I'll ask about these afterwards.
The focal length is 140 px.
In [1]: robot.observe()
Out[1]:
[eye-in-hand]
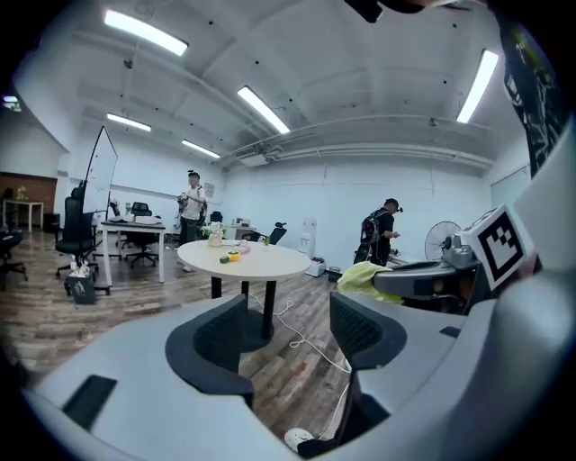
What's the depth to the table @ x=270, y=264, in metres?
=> 0.81 m
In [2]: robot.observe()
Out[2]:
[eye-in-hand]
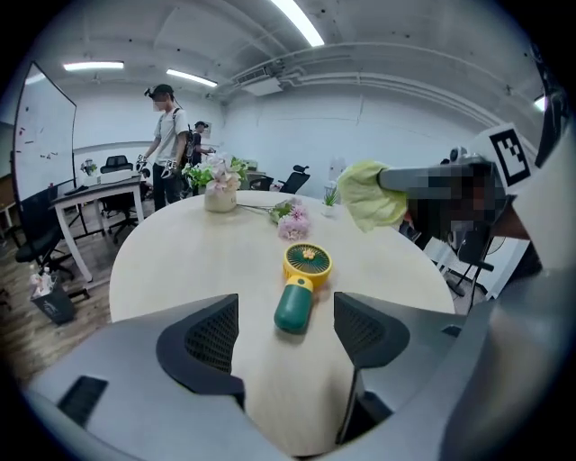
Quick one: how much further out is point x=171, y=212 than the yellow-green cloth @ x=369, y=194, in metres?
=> 0.23 m
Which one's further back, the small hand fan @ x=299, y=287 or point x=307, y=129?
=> point x=307, y=129
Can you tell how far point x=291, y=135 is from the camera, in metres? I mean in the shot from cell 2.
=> 2.88 m
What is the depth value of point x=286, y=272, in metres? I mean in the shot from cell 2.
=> 0.21 m
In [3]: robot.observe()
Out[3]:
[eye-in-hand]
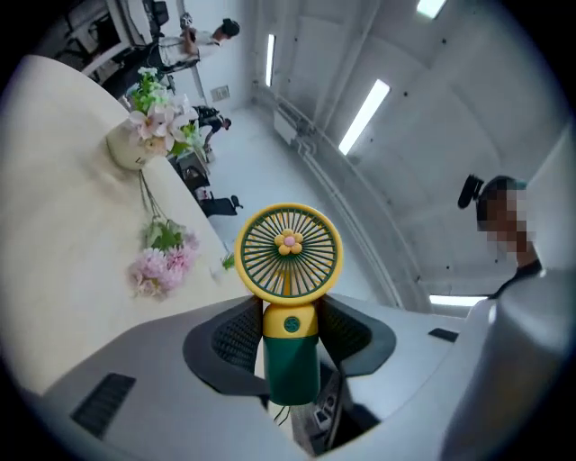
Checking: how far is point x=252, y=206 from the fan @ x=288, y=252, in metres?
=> 3.02 m
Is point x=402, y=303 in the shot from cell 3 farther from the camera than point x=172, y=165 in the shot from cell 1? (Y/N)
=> N
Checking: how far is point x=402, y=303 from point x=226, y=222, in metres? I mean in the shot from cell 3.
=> 4.54 m
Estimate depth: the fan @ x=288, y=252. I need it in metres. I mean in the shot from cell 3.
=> 0.09 m
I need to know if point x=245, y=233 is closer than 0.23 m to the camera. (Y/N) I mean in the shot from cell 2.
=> N
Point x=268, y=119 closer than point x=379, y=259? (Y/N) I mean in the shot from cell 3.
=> N
